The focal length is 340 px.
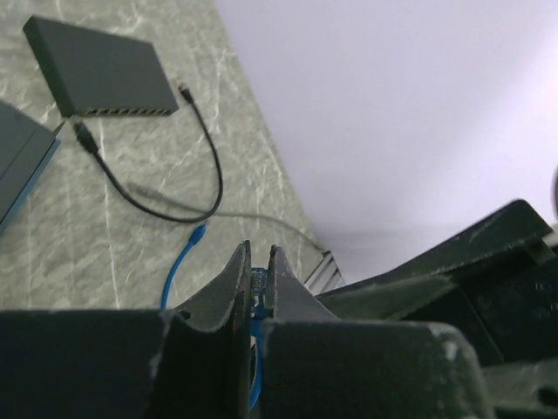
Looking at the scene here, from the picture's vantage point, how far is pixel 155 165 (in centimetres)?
44.4

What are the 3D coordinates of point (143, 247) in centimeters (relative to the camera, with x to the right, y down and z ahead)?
(-15.4, 4.1, 39.1)

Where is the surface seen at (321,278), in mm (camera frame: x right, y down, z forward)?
(92, 142, 724)

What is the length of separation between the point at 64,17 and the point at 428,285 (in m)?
0.480

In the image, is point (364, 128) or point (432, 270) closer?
point (432, 270)

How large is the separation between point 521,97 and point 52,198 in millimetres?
687

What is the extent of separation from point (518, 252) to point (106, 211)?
364 mm

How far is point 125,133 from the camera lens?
421 millimetres

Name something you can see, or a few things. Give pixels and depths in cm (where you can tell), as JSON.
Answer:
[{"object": "loose black cable", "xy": [219, 182]}, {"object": "blue plug", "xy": [257, 281], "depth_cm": 10.2}]

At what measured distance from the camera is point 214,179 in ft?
1.759

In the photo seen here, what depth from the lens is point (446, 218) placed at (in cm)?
66.4

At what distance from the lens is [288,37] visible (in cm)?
69.2

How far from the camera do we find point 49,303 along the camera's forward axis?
29.5cm

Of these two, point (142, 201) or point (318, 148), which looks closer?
point (142, 201)

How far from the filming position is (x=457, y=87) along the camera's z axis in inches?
23.31

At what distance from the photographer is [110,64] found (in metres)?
0.400

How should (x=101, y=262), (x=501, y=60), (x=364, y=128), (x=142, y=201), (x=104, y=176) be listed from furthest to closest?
(x=364, y=128) → (x=501, y=60) → (x=142, y=201) → (x=104, y=176) → (x=101, y=262)

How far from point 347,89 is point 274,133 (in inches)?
7.21
